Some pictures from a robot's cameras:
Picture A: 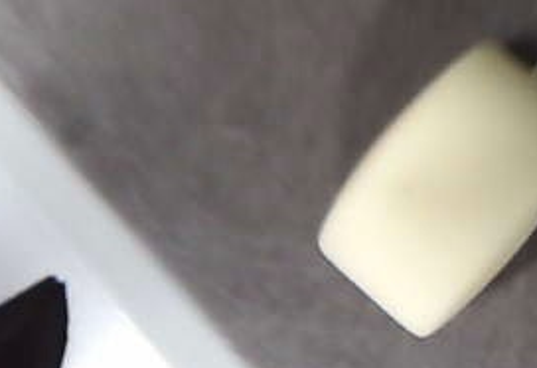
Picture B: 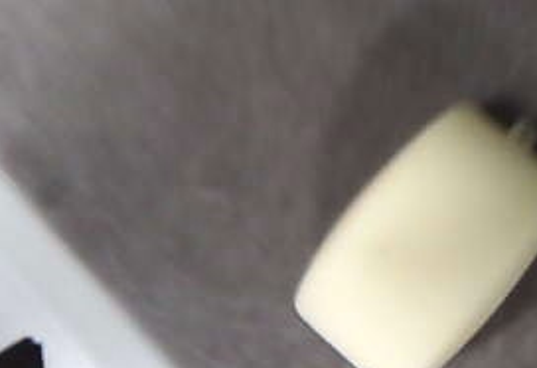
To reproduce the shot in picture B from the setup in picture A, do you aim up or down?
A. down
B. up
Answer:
B.
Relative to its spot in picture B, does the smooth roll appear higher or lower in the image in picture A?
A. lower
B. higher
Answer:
B.
